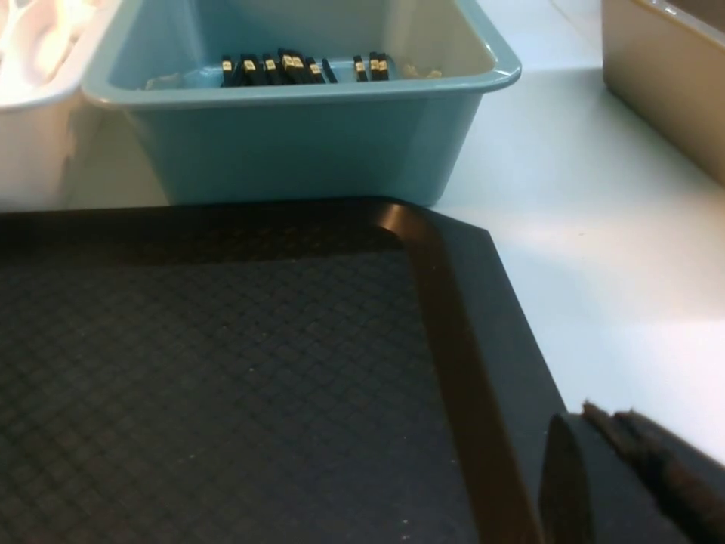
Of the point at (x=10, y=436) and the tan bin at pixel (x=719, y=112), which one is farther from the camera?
the tan bin at pixel (x=719, y=112)
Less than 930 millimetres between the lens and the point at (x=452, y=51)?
yes
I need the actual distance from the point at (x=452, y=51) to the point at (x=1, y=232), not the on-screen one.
301 millimetres
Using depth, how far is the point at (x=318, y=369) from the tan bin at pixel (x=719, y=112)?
298 millimetres
